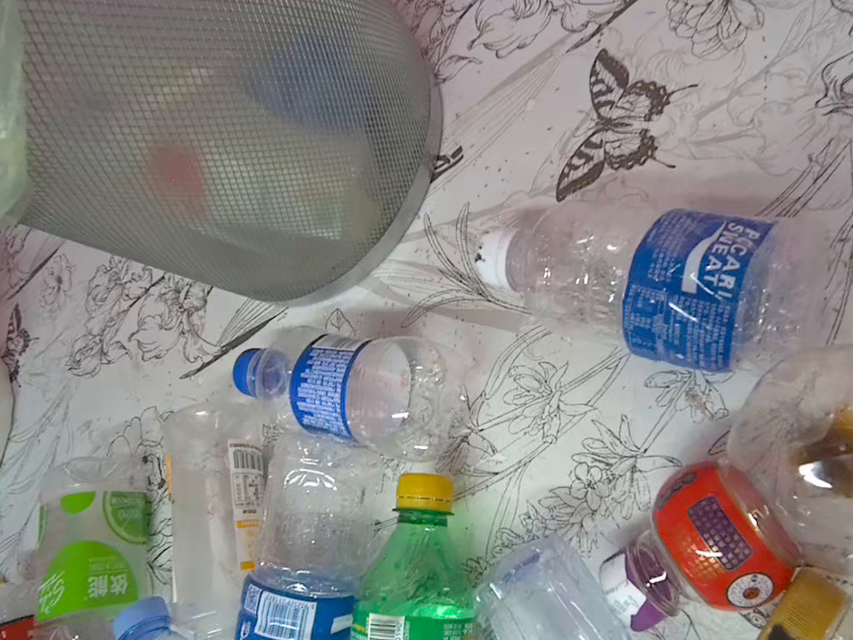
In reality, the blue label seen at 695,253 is 45 millimeters wide.
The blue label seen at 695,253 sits 240 millimeters from the camera.
